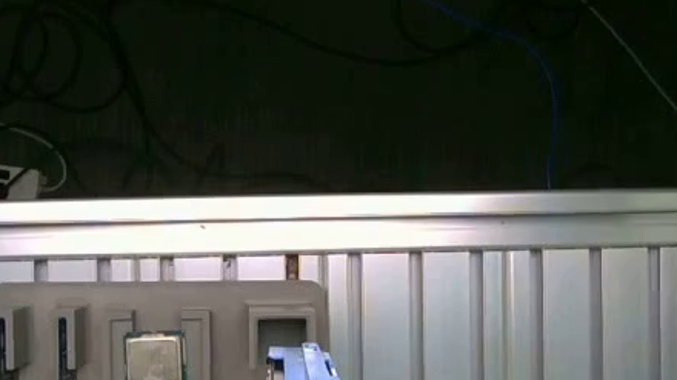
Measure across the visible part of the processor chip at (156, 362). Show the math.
Real span: about 3.4 cm
Edge pixels: (126, 362), (183, 362)
Apparent span = 183 - 126 = 57 px
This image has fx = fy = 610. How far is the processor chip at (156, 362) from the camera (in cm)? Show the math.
Depth = focal length * real span / apparent span = 610 * 3.4 / 57 = 36.4 cm
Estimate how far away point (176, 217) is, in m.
0.388
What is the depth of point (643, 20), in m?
1.248
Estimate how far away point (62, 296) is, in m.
0.377
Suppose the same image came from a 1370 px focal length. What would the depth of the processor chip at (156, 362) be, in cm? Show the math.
Depth = focal length * real span / apparent span = 1370 * 3.4 / 57 = 81.7 cm
